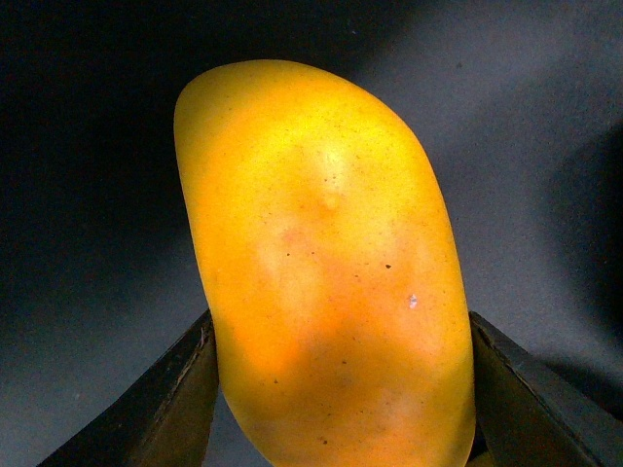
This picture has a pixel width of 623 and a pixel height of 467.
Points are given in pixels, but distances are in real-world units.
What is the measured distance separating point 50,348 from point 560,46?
230mm

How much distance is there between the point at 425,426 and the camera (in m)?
0.078

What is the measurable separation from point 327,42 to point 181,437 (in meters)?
0.134

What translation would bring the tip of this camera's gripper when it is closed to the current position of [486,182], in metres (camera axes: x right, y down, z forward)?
(0.056, -0.043, 0.040)

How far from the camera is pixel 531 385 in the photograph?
0.235ft

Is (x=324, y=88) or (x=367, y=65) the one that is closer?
(x=324, y=88)

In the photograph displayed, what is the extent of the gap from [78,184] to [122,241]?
1.14 inches

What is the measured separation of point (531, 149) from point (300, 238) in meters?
0.107

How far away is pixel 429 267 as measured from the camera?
79mm

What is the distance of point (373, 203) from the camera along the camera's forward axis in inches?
3.02

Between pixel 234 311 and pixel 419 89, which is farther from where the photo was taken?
pixel 419 89

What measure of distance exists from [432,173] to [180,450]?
0.078 meters

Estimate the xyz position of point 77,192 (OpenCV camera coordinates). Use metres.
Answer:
(-0.095, -0.019, 0.155)

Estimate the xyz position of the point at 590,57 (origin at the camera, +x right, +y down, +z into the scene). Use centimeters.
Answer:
(9.6, -6.2, 13.3)

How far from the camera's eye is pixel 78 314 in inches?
6.33

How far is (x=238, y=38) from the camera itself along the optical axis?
0.478 feet

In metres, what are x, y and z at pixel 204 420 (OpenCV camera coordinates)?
(-0.023, 0.039, 0.081)

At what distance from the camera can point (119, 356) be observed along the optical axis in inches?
6.35

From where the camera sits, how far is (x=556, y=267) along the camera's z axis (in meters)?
0.142

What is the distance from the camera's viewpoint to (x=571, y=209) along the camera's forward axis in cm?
13.9

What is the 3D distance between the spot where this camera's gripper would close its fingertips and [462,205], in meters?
0.072

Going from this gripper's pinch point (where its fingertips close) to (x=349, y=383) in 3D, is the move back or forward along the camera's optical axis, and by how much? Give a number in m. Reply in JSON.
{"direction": "back", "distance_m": 0.024}

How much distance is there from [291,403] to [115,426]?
32 mm

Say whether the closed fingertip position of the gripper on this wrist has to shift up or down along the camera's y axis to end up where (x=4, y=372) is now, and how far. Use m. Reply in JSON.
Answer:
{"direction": "down", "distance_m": 0.036}
